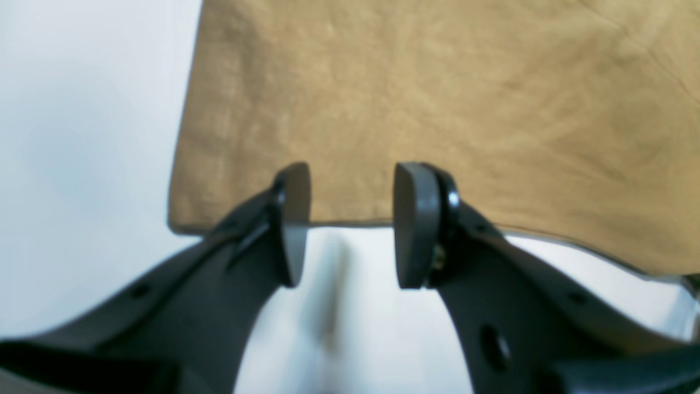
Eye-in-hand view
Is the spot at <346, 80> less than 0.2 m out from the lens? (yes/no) yes
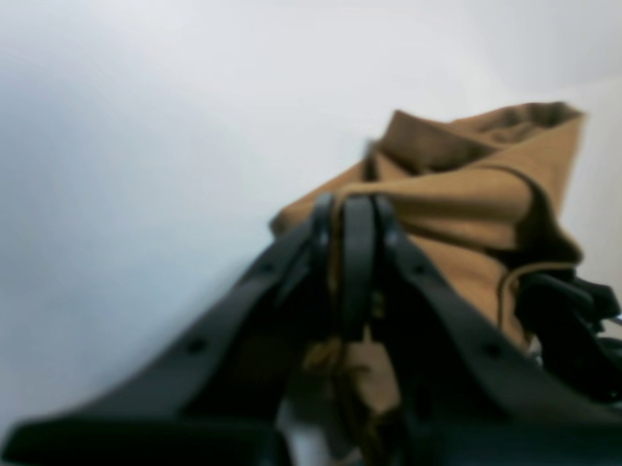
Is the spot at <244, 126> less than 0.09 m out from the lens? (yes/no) no
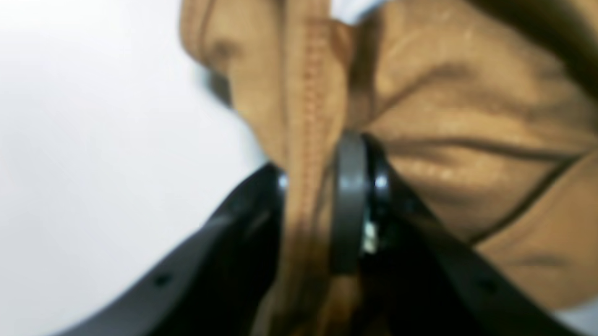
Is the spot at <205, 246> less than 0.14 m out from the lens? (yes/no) yes
